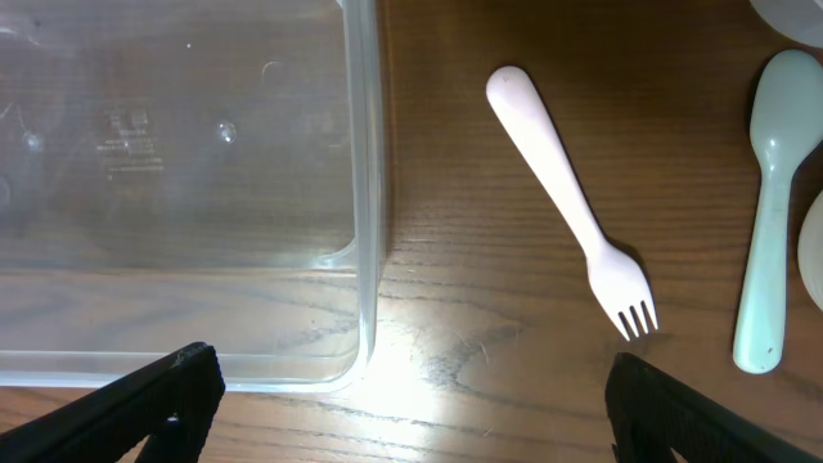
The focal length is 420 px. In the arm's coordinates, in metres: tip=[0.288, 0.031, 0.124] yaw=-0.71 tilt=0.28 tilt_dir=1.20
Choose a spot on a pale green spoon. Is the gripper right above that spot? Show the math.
Pale green spoon: pixel (787, 111)
Where the gripper would land: (432, 251)
Error right in the image: about 0.162 m
Error up in the image: about 0.073 m
Image right, in the arm's axes = (cos(yaw), sin(yaw)) = (cos(-0.71), sin(-0.71)) = (0.758, -0.652)
Image up, in the arm's axes = (-sin(yaw), cos(yaw)) = (0.652, 0.758)
Move = error right * image right + error up * image up = 0.162 * (0.758, -0.652) + 0.073 * (0.652, 0.758) = (0.170, -0.050) m
Goal = tip + move = (0.288, 0.031) + (0.170, -0.050) = (0.458, -0.019) m
Distance to move = sqrt(0.170^2 + (-0.050)^2) = 0.177 m
Lined up (within 0.02 m)? 0.177 >= 0.02, so no
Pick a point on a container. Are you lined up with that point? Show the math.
Container: pixel (193, 226)
Where the gripper would land: (432, 251)
Error right in the image: about -0.140 m
Error up in the image: about 0.011 m
Image right, in the arm's axes = (cos(yaw), sin(yaw)) = (cos(-0.71), sin(-0.71)) = (0.758, -0.652)
Image up, in the arm's axes = (-sin(yaw), cos(yaw)) = (0.652, 0.758)
Move = error right * image right + error up * image up = -0.140 * (0.758, -0.652) + 0.011 * (0.652, 0.758) = (-0.099, 0.100) m
Goal = tip + move = (0.288, 0.031) + (-0.099, 0.100) = (0.189, 0.131) m
Distance to move = sqrt((-0.099)^2 + 0.100^2) = 0.141 m
Lined up (within 0.02 m)? 0.141 >= 0.02, so no
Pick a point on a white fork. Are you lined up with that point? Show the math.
White fork: pixel (619, 282)
Where the gripper would land: (432, 251)
Error right in the image: about 0.096 m
Error up in the image: about -0.011 m
Image right, in the arm's axes = (cos(yaw), sin(yaw)) = (cos(-0.71), sin(-0.71)) = (0.758, -0.652)
Image up, in the arm's axes = (-sin(yaw), cos(yaw)) = (0.652, 0.758)
Move = error right * image right + error up * image up = 0.096 * (0.758, -0.652) + (-0.011) * (0.652, 0.758) = (0.066, -0.071) m
Goal = tip + move = (0.288, 0.031) + (0.066, -0.071) = (0.354, -0.040) m
Distance to move = sqrt(0.066^2 + (-0.071)^2) = 0.097 m
Lined up (within 0.02 m)? 0.097 >= 0.02, so no
